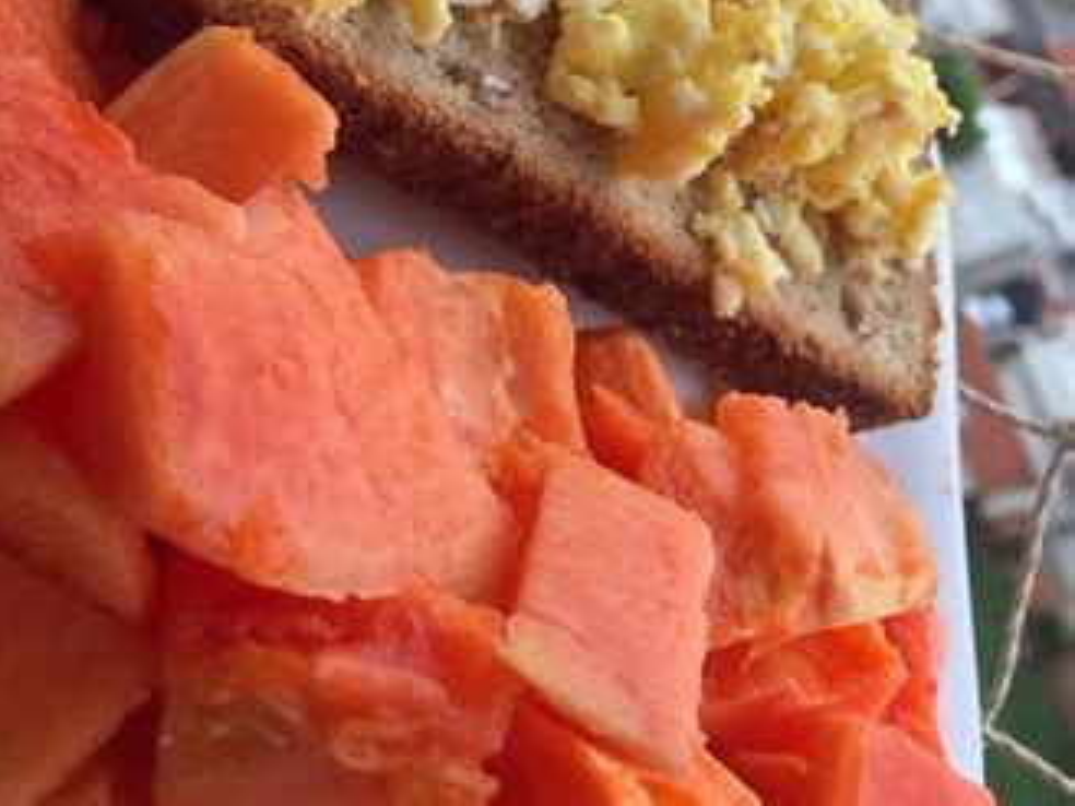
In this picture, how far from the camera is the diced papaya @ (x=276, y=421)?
28.9 centimeters
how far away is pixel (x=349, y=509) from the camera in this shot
29.0 centimeters
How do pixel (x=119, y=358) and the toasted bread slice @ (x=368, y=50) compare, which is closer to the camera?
Pixel (x=119, y=358)
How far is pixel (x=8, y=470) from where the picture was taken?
28.6 centimeters
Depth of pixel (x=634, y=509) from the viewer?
31.9 centimeters
